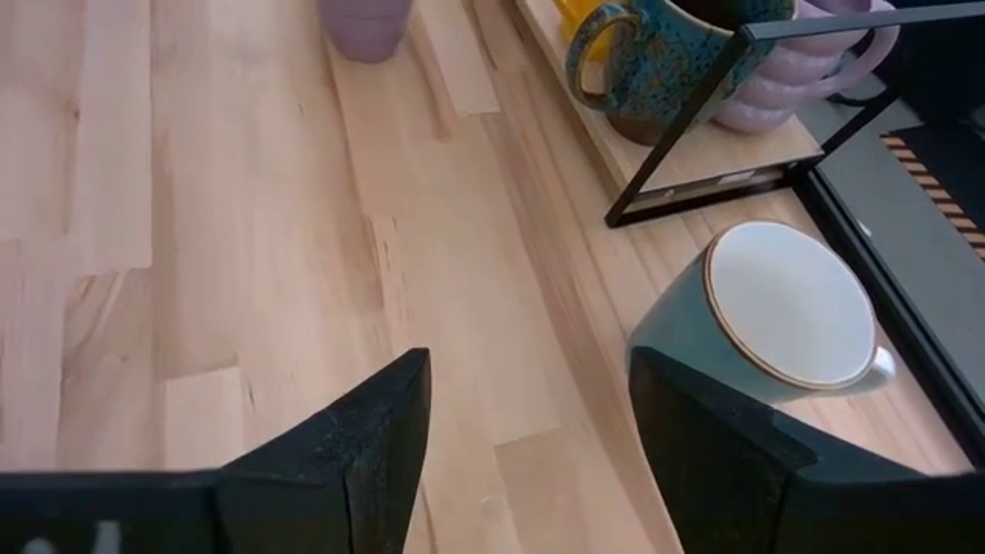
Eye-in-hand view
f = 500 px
Prompt: How far is the low wooden shelf board at 719,160 from me, looking through this camera? [millimetres] Reply in plain English.
Response: The camera sees the low wooden shelf board at 719,160 at a depth of 396mm.

Prompt: If I wanted my jaws lined up with the mug at 761,316, how far would I slide sideways? [millimetres] Reply in plain English.
Response: The side-to-side move that centers the gripper on the mug at 761,316 is 125mm right.

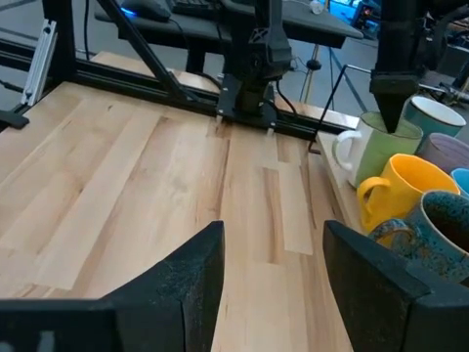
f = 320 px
Prompt: How far is the handle at 349,135 from me, looking through this camera? [millimetres] Reply in plain English.
Response: The camera sees the handle at 349,135 at a depth of 479mm.

Prompt: If I wanted my jaws lined up with the handle at 349,135, how far would I slide sideways? [millimetres] Reply in plain English.
Response: The side-to-side move that centers the gripper on the handle at 349,135 is 142mm right.

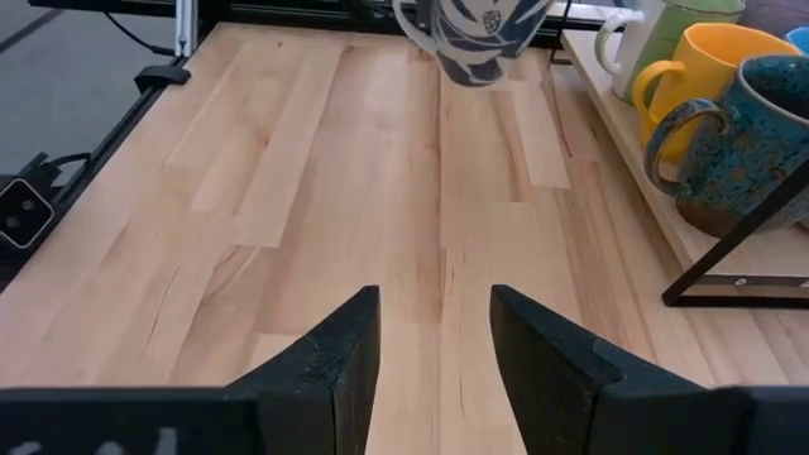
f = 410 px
Prompt: How far is the mug at 748,149 from me, looking through this camera? [millimetres] Reply in plain English.
Response: The camera sees the mug at 748,149 at a depth of 265mm.

Prompt: If I wanted my jaws lined up with the handle at 698,106, how far would I slide sideways? [millimetres] Reply in plain English.
Response: The side-to-side move that centers the gripper on the handle at 698,106 is 181mm right.

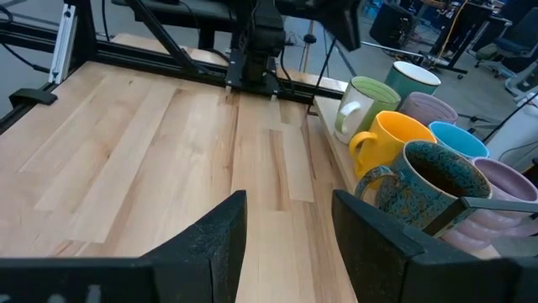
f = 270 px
Prompt: How far is the dark mug at 435,172 from me, looking through this camera? [millimetres] Reply in plain English.
Response: The camera sees the dark mug at 435,172 at a depth of 351mm.

Prompt: If I wanted my jaws lined up with the handle at 351,106, how far would I slide sideways? [millimetres] Reply in plain English.
Response: The side-to-side move that centers the gripper on the handle at 351,106 is 129mm right.

